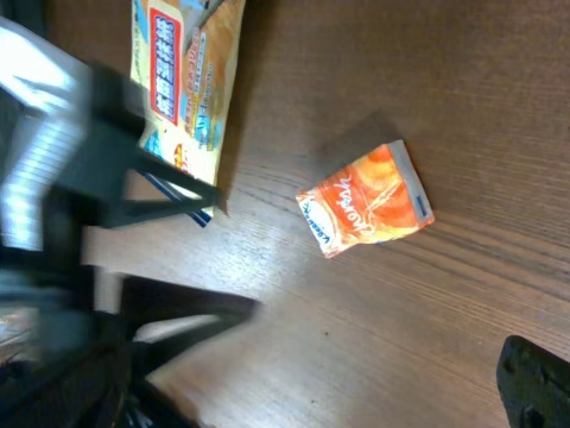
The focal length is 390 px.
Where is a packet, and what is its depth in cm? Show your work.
Location: (367, 207)
Opposite edges: (310, 226), (418, 179)
Size in the image = √((418 − 310)² + (226 − 179)²) = 118 px
Physical size ≈ 7.3 cm
Depth = focal length × physical size ÷ size in the image = 390 × 7.3 ÷ 118 = 24.1 cm
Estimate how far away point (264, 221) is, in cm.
32.5
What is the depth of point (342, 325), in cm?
29.9
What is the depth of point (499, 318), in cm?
22.4
